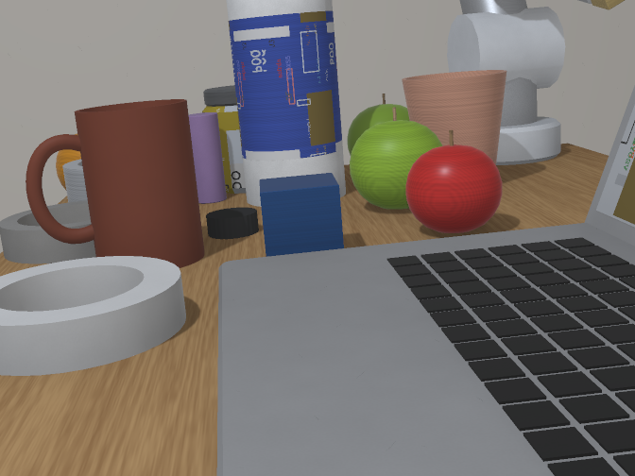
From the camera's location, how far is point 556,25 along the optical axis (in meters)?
0.778

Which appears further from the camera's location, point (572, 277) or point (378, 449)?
point (572, 277)

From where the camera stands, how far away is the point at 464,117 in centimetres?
65.5

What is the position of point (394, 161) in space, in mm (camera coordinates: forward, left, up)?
(596, -56, 56)

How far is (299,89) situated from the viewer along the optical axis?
0.655 metres

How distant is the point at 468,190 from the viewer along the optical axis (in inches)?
20.28

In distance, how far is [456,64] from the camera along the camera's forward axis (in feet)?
2.672

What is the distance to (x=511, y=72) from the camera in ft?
2.546

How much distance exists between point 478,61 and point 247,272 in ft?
1.345

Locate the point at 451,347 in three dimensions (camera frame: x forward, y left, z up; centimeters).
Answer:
(32.4, -5.3, -4.3)

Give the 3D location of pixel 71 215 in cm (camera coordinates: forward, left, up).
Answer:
(63.7, 19.6, 1.8)

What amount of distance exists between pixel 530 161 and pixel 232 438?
23.07 inches

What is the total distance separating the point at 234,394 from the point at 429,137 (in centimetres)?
35.8

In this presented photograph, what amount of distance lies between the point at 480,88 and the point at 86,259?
348 mm

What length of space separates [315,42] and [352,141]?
4.99 inches

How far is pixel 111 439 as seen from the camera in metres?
0.294

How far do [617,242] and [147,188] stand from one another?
0.274 meters

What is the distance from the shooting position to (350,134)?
0.762m

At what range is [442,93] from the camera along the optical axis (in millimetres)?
651
